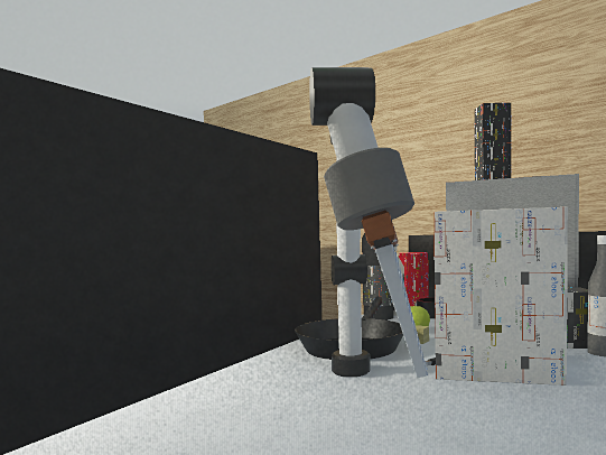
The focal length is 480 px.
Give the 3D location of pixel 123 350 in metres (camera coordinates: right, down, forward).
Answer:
(-0.386, 0.266, 1.032)

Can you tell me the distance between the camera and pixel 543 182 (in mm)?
1074

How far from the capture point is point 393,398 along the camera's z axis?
2.273 feet

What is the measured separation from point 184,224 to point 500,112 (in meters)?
0.839

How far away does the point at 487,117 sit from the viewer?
120.6cm

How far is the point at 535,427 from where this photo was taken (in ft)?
1.860

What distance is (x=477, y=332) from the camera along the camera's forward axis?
2.480 ft

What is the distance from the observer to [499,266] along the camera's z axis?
748 millimetres

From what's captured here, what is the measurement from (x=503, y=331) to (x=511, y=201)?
0.456m

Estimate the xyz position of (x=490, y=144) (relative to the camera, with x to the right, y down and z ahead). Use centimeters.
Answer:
(47.3, -21.0, 120.5)

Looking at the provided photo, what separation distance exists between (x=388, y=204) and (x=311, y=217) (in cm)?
132.0

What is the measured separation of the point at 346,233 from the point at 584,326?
548mm

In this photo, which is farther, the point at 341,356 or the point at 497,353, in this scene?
the point at 341,356

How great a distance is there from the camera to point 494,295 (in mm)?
749

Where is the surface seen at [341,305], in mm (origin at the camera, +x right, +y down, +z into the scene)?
(67, 137, 826)

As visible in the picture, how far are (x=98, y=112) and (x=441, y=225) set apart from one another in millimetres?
724

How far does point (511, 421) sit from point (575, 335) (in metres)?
0.452

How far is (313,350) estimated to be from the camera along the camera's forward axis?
94.6 cm

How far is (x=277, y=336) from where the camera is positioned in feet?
4.987
